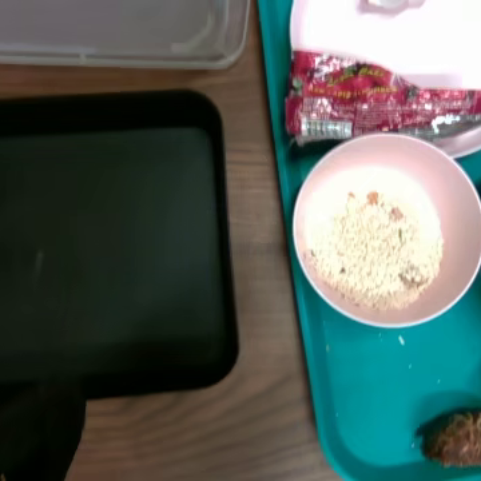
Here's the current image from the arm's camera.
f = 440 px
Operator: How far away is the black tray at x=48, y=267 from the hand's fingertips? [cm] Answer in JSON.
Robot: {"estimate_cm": 25.6}
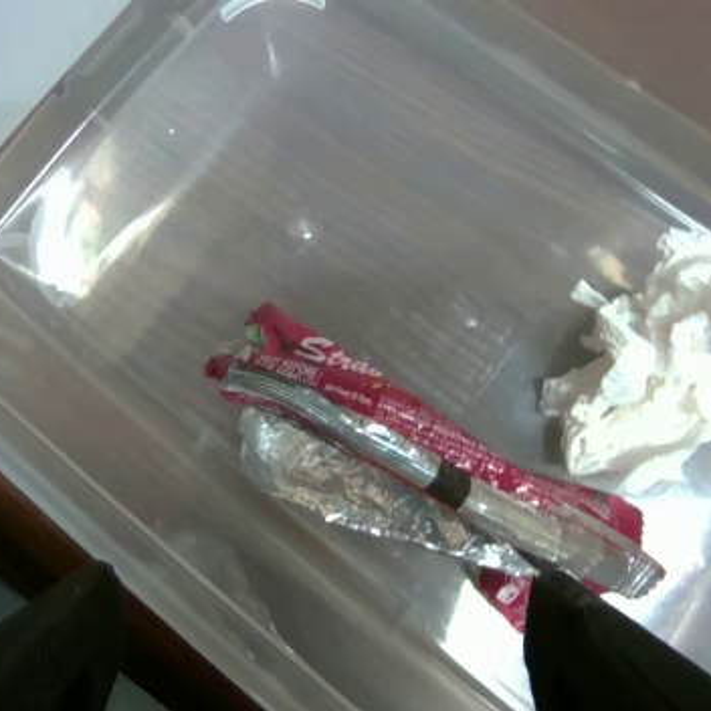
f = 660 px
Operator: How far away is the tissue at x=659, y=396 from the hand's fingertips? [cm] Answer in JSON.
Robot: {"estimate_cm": 12.2}
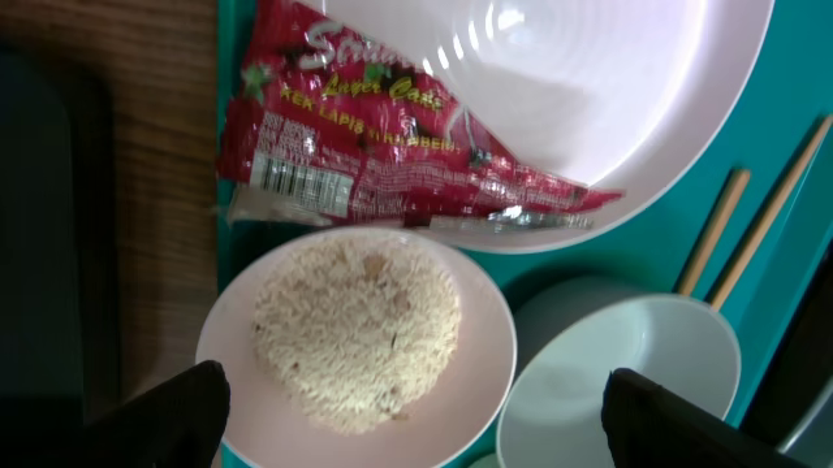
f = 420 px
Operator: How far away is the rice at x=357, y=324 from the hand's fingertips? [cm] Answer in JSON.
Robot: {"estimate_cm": 9.7}
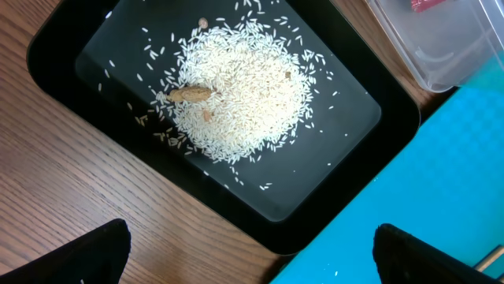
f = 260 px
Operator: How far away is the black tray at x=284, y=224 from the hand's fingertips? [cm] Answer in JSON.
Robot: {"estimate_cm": 19.0}
